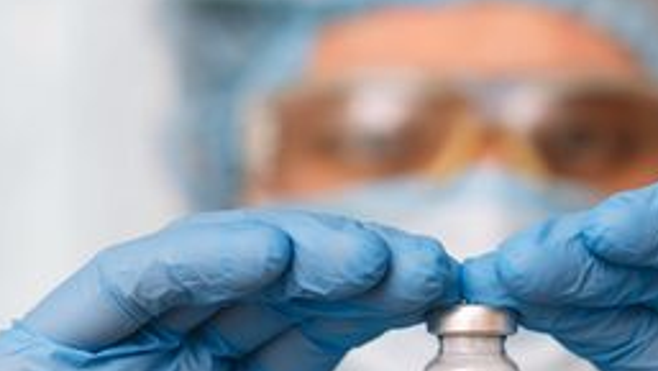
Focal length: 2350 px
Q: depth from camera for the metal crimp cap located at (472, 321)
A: Roughly 39.9 cm
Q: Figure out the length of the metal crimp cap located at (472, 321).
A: Roughly 1.4 cm
